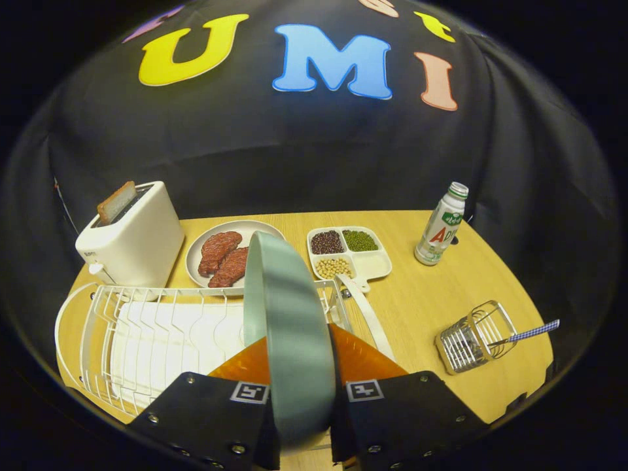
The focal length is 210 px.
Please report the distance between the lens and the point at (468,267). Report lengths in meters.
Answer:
0.405
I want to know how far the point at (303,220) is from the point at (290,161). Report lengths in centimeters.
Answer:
20.4
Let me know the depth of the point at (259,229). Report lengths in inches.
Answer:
18.1
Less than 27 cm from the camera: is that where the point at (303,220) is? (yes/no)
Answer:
No.
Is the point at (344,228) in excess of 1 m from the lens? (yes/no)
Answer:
No.
